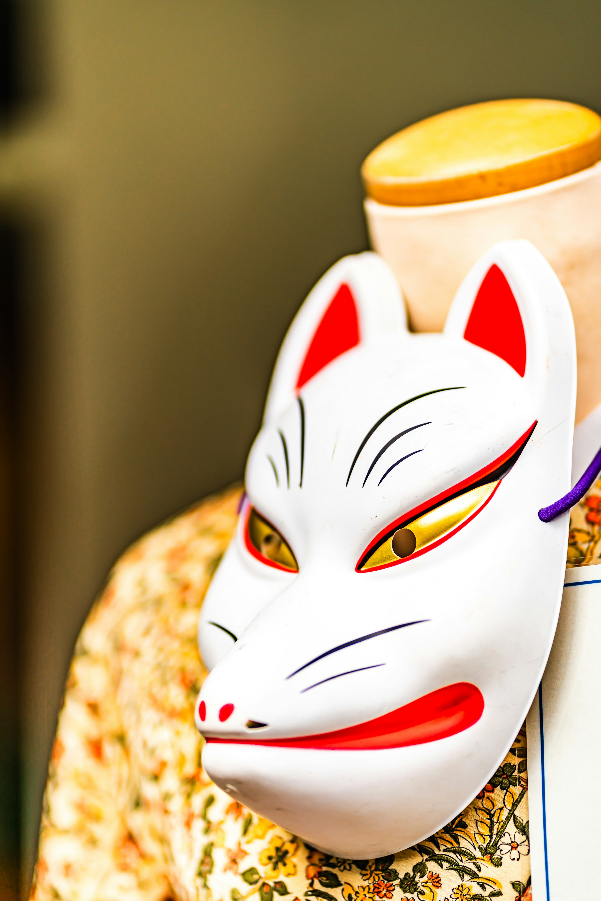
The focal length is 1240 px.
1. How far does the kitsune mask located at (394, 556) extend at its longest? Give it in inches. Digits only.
9.1
